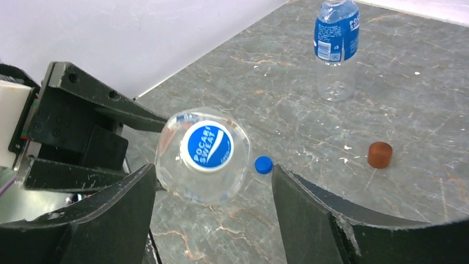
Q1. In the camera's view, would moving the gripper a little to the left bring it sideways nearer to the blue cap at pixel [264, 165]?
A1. no

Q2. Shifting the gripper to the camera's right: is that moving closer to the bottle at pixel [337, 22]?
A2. yes

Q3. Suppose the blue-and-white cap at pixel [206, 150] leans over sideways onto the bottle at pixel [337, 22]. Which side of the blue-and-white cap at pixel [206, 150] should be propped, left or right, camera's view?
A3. right

